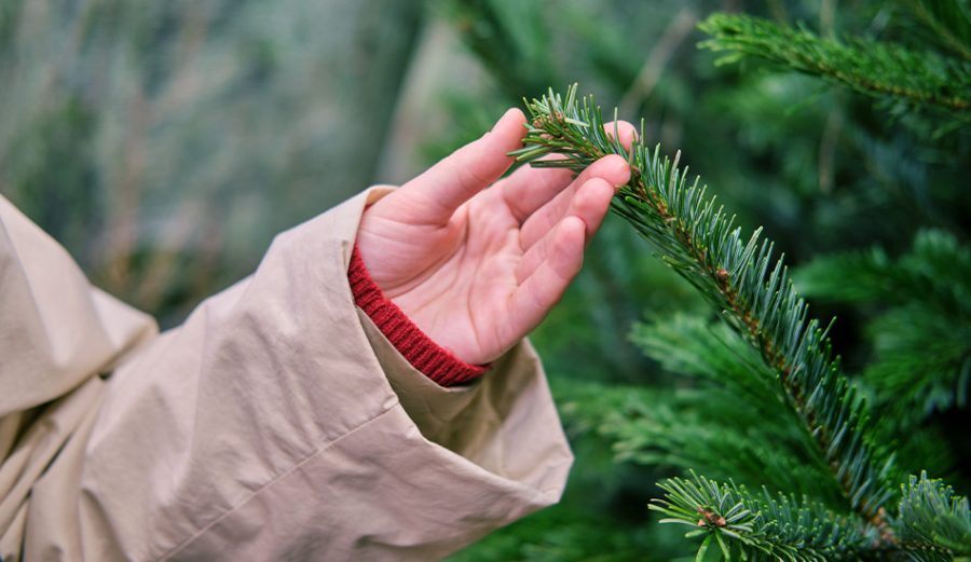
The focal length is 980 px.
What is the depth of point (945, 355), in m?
0.559
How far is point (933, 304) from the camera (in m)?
0.591
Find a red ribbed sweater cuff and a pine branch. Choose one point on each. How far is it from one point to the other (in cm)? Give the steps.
Red ribbed sweater cuff: pixel (407, 331), depth ≈ 54.3 cm
Pine branch: pixel (727, 286), depth ≈ 45.1 cm
Difference across the image ≈ 15.7 cm
Depth difference = 54.3 - 45.1 = 9.2 cm
Straight-line distance = √(difference across the image² + depth difference²) = √(15.7² + 9.2²) = 18.2 cm
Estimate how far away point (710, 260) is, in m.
0.451
